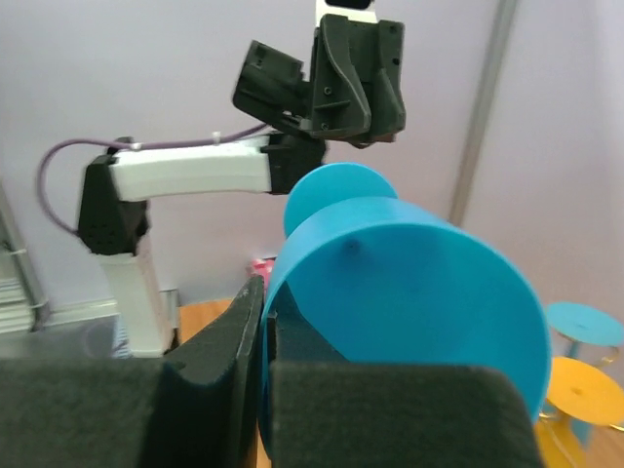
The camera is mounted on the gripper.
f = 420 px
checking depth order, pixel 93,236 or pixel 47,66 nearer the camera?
pixel 93,236
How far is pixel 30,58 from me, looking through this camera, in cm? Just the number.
66.2
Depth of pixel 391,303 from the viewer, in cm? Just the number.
16.1
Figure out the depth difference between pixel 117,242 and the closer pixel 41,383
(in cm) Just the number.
45.9
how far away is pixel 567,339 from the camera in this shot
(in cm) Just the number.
45.5
